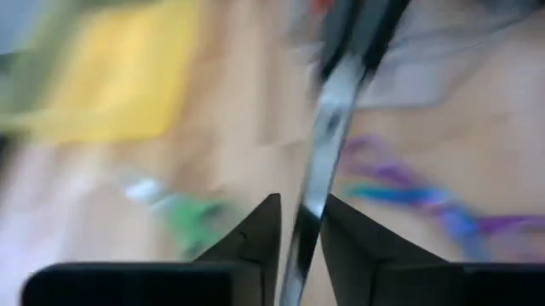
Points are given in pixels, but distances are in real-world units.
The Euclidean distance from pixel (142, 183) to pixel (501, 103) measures 14.1 inches.
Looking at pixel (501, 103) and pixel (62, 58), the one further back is pixel (62, 58).
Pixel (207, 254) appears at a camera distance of 2.5 inches.
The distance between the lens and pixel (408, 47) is 11.8 inches.
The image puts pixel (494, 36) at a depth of 11.4 inches.
